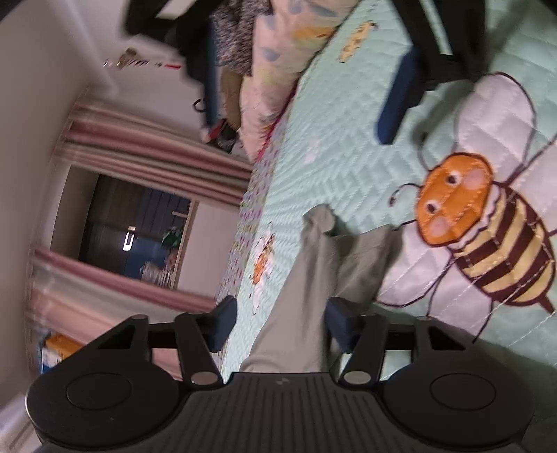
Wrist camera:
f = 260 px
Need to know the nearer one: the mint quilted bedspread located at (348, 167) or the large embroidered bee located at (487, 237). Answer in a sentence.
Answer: The large embroidered bee is nearer.
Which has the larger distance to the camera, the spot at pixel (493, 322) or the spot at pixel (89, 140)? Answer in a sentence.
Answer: The farther one is the spot at pixel (89, 140).
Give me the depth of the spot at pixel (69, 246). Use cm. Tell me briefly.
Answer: About 224.0 cm from the camera.
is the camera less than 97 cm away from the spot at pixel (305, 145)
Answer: Yes
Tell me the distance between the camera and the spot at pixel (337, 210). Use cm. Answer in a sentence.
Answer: It's about 21.2 cm away.
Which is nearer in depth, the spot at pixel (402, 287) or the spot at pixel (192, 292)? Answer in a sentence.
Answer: Pretty sure it's the spot at pixel (402, 287).
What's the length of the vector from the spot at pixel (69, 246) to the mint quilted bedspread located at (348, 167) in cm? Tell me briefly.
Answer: Roughly 320.2 cm in a straight line.
